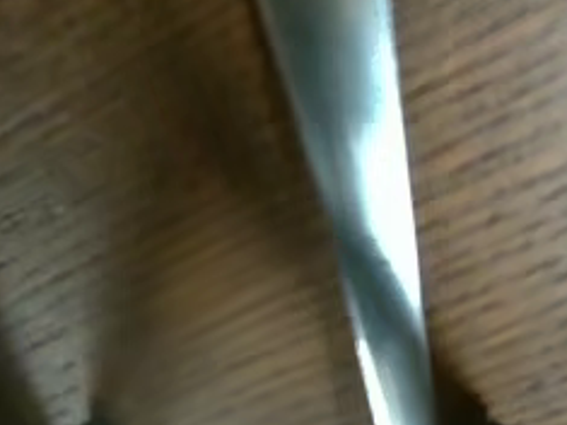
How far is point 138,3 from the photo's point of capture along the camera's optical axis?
67 millimetres

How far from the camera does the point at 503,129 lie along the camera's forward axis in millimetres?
72

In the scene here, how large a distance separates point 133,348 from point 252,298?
15mm

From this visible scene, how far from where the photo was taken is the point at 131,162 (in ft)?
0.247

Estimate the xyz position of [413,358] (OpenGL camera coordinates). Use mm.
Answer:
(14, -16, -86)

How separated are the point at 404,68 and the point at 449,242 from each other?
0.020 metres

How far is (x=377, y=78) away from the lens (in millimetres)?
70

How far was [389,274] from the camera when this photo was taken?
0.081 m

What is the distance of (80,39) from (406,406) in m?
0.053

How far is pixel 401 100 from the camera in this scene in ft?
0.233

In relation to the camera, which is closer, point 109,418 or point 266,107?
point 266,107

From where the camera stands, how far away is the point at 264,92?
0.072m

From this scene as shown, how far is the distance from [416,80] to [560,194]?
0.062ft

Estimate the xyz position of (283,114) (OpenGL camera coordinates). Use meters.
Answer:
(0.000, 0.009, -0.073)

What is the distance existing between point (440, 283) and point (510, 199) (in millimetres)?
12

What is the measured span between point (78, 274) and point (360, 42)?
0.125 feet

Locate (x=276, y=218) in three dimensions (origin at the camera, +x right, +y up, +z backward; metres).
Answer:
(-0.001, -0.001, -0.078)

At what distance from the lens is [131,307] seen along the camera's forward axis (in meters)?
0.085

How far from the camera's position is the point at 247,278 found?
0.270 ft
